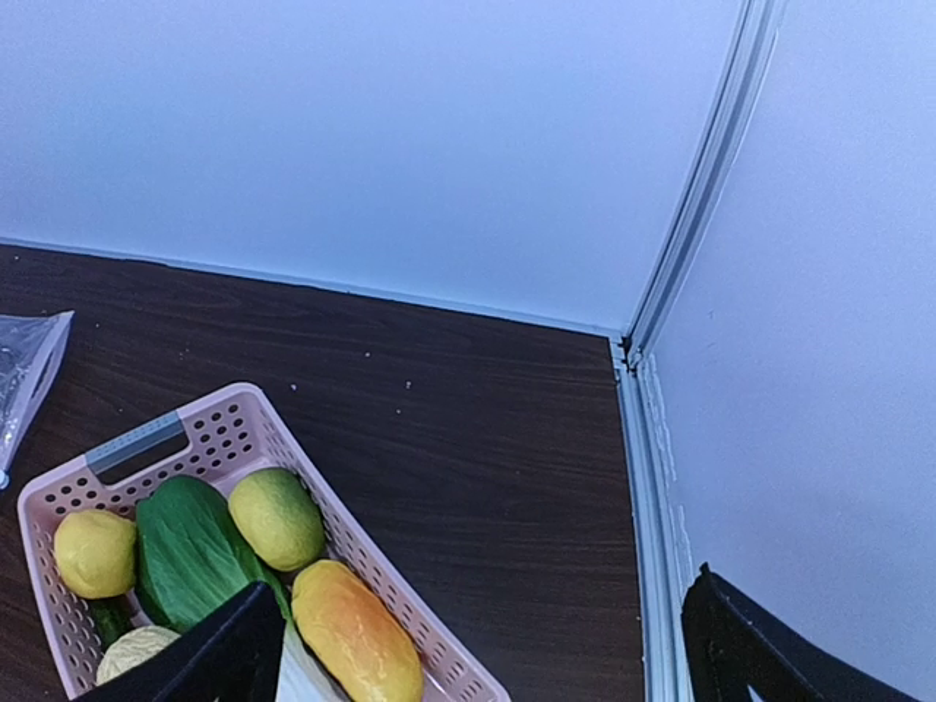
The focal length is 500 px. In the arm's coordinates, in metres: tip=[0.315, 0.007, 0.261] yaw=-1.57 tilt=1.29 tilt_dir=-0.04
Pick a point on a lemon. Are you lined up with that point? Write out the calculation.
Lemon: at (95, 540)
Going straight down, the gripper lands: below the image
Error right in the image ≈ -0.225 m
Error up in the image ≈ 0.068 m
Image right, in the arm's axes = (cos(yaw), sin(yaw)) = (cos(-1.57), sin(-1.57)) = (0.001, -1.000)
Image up, in the arm's axes = (-sin(yaw), cos(yaw)) = (1.000, 0.001)
Move = error right · image right + error up · image up = -0.225 · (0.001, -1.000) + 0.068 · (1.000, 0.001) = (0.068, 0.225) m
Target = tip + move = (0.315, 0.007) + (0.068, 0.225) = (0.383, 0.232) m
Distance to move = √(0.068² + 0.225²) = 0.235 m
Lined up (within 0.02 m)? 0.235 ≥ 0.02, so no
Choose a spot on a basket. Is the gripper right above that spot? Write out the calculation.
Basket: at (236, 432)
Going straight down, the gripper lands: below the image
Error right in the image ≈ -0.162 m
Error up in the image ≈ 0.193 m
Image right, in the arm's axes = (cos(yaw), sin(yaw)) = (cos(-1.57), sin(-1.57)) = (0.001, -1.000)
Image up, in the arm's axes = (-sin(yaw), cos(yaw)) = (1.000, 0.001)
Move = error right · image right + error up · image up = -0.162 · (0.001, -1.000) + 0.193 · (1.000, 0.001) = (0.193, 0.162) m
Target = tip + move = (0.315, 0.007) + (0.193, 0.162) = (0.508, 0.169) m
Distance to move = √(0.193² + 0.162²) = 0.252 m
Lined up (within 0.02 m)? 0.252 ≥ 0.02, so no
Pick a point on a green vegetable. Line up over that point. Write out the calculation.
Green vegetable: at (196, 562)
Going straight down, the gripper lands: below the image
Error right in the image ≈ -0.149 m
Error up in the image ≈ 0.074 m
Image right, in the arm's axes = (cos(yaw), sin(yaw)) = (cos(-1.57), sin(-1.57)) = (0.001, -1.000)
Image up, in the arm's axes = (-sin(yaw), cos(yaw)) = (1.000, 0.001)
Move = error right · image right + error up · image up = -0.149 · (0.001, -1.000) + 0.074 · (1.000, 0.001) = (0.074, 0.149) m
Target = tip + move = (0.315, 0.007) + (0.074, 0.149) = (0.389, 0.156) m
Distance to move = √(0.074² + 0.149²) = 0.166 m
Lined up before the move (within 0.02 m)? 0.166 ≥ 0.02, so no
